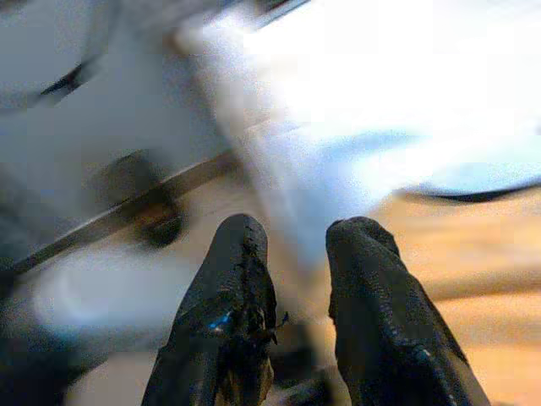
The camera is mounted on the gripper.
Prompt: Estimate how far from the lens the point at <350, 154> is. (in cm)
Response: 30.5 centimetres

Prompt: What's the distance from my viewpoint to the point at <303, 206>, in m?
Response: 0.353 metres

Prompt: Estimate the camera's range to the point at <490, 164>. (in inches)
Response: 9.1 inches

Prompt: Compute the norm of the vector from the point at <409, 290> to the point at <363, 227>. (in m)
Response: 0.026 metres

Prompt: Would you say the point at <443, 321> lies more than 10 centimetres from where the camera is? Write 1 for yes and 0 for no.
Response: 0

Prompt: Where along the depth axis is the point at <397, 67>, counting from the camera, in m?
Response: 0.334 metres

